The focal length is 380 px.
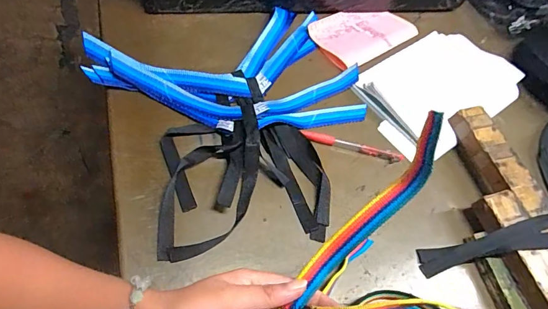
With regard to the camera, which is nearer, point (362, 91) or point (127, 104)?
point (127, 104)

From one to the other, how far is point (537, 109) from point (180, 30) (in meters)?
0.532

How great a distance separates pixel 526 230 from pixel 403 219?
119mm

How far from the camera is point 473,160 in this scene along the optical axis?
50.9cm

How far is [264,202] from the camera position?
0.433 m

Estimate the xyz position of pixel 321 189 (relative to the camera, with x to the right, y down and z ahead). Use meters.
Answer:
(0.053, 0.041, 0.453)

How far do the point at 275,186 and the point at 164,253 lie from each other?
148 millimetres

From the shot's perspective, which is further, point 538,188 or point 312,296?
point 538,188

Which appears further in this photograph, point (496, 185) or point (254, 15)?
point (254, 15)

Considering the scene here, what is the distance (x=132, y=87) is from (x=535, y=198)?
1.604ft

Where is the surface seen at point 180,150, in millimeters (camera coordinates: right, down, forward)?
(-114, -5, 450)

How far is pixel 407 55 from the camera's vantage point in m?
0.613

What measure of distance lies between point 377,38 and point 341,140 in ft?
0.671

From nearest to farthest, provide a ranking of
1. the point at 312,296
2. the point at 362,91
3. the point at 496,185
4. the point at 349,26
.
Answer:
the point at 312,296 < the point at 496,185 < the point at 362,91 < the point at 349,26

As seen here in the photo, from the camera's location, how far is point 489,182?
0.483 meters

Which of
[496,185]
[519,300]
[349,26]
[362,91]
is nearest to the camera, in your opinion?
[519,300]

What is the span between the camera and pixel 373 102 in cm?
54.8

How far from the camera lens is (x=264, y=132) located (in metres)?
0.466

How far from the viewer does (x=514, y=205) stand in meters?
0.460

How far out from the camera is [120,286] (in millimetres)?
292

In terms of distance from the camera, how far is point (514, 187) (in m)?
0.475

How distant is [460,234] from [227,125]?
30.4cm

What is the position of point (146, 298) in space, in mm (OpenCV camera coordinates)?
(-100, 112, 282)
